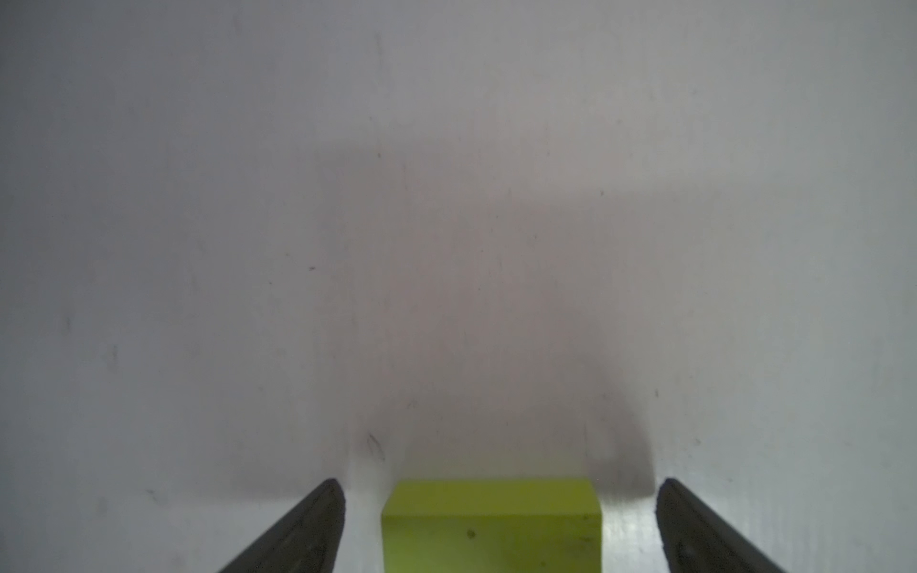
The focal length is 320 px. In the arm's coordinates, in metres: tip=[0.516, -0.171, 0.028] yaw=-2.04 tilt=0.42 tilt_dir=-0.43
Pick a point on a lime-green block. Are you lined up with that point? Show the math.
Lime-green block: pixel (491, 525)
Where the gripper would land: (483, 485)
Gap right in the picture ≈ 0.002 m
Gap up in the picture ≈ -0.004 m
Picture right, in the arm's axes = (cos(yaw), sin(yaw)) = (cos(-2.04), sin(-2.04)) = (-0.452, -0.892)
Picture up, in the arm's axes = (-sin(yaw), cos(yaw)) = (0.892, -0.452)
Move = gap right * picture right + gap up * picture up = 0.002 * (-0.452, -0.892) + (-0.004) * (0.892, -0.452) = (-0.004, 0.000) m
Target = tip + move = (0.516, -0.171) + (-0.004, 0.000) = (0.512, -0.171) m
Length of the move = sqrt((-0.004)^2 + 0.000^2) = 0.004 m
Lined up (within 0.02 m)? 0.004 < 0.02, so yes
